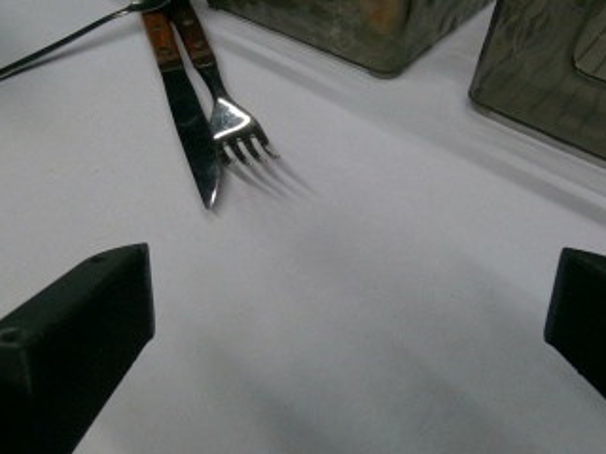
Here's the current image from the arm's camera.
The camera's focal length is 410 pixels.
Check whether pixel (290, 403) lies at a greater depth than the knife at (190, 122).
no
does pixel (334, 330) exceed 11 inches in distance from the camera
no
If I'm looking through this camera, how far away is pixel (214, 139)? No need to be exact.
7 inches
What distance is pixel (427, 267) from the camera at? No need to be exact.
6 inches
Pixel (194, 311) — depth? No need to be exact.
5 inches
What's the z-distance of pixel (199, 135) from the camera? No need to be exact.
7 inches
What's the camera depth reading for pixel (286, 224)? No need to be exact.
6 inches
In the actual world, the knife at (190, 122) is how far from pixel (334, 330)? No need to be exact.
5 inches
